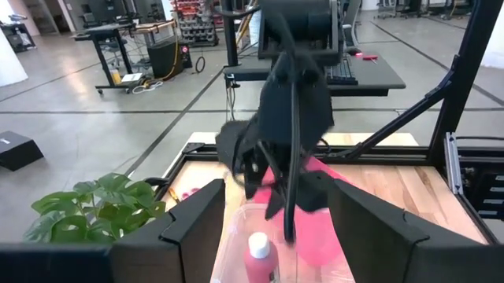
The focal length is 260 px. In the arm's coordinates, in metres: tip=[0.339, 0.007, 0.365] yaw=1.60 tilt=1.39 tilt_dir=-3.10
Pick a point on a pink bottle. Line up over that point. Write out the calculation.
Pink bottle: at (261, 252)
Going straight down, the gripper lands: below the picture
Gap right in the picture ≈ -0.020 m
Gap up in the picture ≈ 0.133 m
Picture right, in the arm's axes = (cos(yaw), sin(yaw)) = (cos(1.60), sin(1.60)) = (-0.029, 1.000)
Picture up, in the arm's axes = (-sin(yaw), cos(yaw)) = (-1.000, -0.029)
Move = gap right × picture right + gap up × picture up = -0.020 × (-0.029, 1.000) + 0.133 × (-1.000, -0.029) = (-0.132, -0.024) m
New position = tip + move = (0.339, 0.007) + (-0.132, -0.024) = (0.207, -0.017) m
Distance to move = √((-0.132)² + (-0.024)²) = 0.134 m
Lined up to begin with (within 0.02 m)? 0.134 ≥ 0.02, so no
